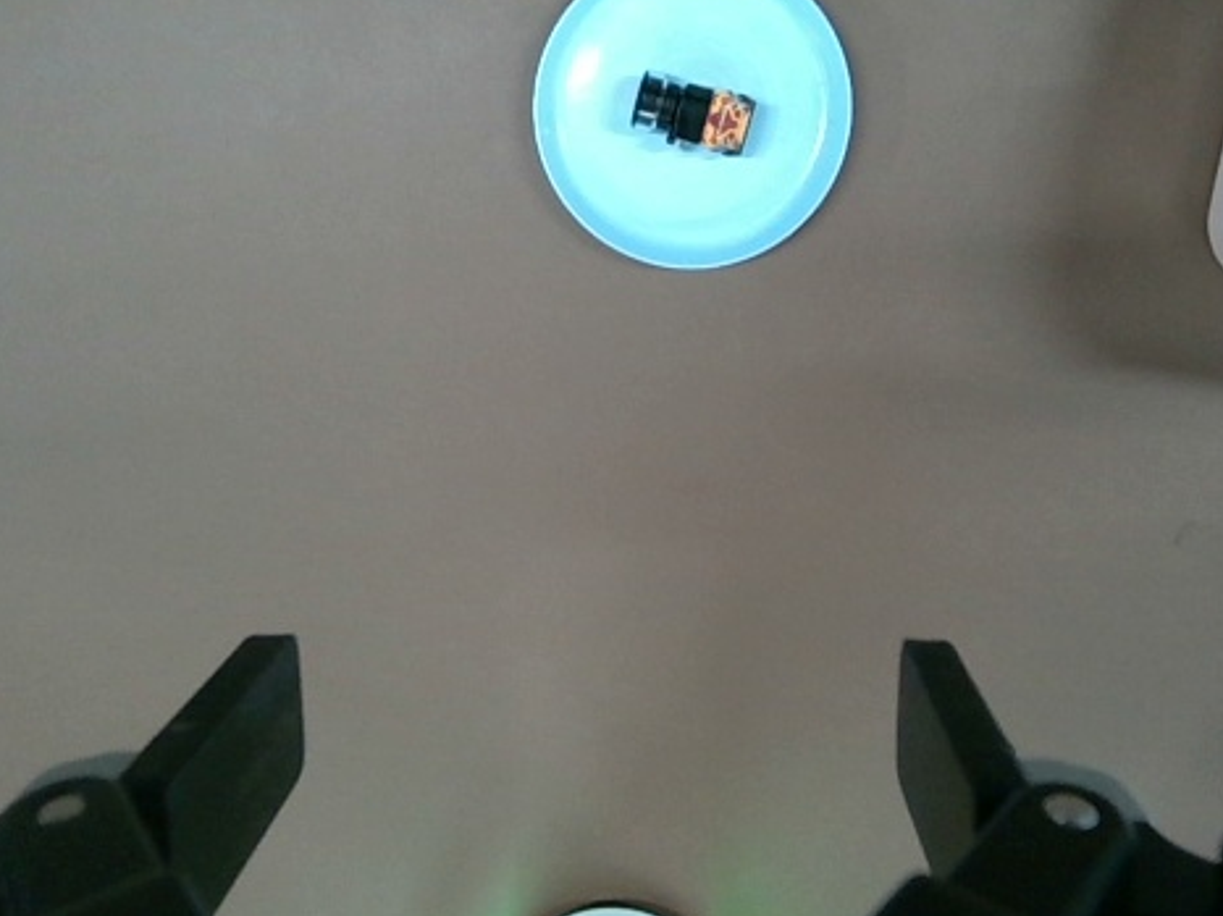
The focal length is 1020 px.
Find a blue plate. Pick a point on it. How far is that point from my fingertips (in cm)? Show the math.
Where the fingertips would meet: pixel (600, 695), depth ≈ 16.4 cm
Blue plate: pixel (694, 11), depth ≈ 59.6 cm
Ahead = object depth − fingertip depth = 59.6 − 16.4 = 43.2 cm
Right of the fingertips ≈ 2.8 cm
Down from the fingertips ≈ -23.7 cm
Distance = √(ahead² + right² + down²) = √(43.2² + 2.8² + (-23.7)²) = 49.4 cm
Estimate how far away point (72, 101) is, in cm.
62.3
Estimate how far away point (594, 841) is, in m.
0.703
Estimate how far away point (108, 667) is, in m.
0.691
